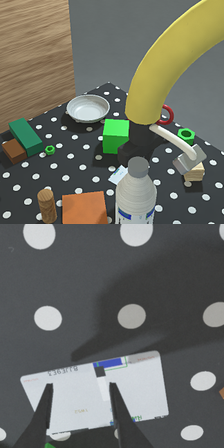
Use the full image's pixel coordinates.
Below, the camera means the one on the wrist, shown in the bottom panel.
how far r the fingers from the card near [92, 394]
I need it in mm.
26 mm
